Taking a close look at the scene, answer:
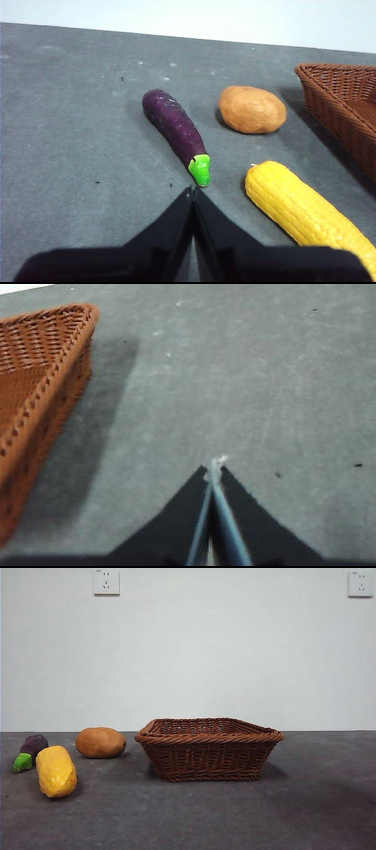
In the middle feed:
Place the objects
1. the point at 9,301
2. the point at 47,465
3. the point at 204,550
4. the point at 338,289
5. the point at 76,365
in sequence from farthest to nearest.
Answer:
the point at 9,301 → the point at 338,289 → the point at 76,365 → the point at 47,465 → the point at 204,550

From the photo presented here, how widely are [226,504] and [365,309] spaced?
394mm

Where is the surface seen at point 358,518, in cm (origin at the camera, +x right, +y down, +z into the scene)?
(9.8, 5.4, 24.6)

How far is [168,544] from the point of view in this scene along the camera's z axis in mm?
85

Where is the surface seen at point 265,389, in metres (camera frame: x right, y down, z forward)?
(0.066, -0.030, 0.363)

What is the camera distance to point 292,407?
0.336 m

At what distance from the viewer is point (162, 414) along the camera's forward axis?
0.371 m

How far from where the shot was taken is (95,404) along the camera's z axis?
1.344 feet

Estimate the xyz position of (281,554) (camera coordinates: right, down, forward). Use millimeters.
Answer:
(18, 24, 81)

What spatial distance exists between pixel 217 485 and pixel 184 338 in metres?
0.383

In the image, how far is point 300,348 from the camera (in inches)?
15.77

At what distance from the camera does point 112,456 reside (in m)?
0.343

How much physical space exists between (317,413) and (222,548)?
236mm

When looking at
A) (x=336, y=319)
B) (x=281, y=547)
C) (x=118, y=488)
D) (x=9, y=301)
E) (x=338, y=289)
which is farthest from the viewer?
(x=9, y=301)

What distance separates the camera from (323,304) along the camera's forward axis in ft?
1.514

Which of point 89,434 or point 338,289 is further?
point 338,289

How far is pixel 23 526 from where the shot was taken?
308mm

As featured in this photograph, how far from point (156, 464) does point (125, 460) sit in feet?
0.091

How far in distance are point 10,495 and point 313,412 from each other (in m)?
0.219

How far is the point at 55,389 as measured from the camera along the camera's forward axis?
0.333 m

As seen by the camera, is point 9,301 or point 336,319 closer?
point 336,319

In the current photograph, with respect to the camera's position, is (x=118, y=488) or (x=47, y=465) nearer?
(x=118, y=488)

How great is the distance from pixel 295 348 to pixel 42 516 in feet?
0.855
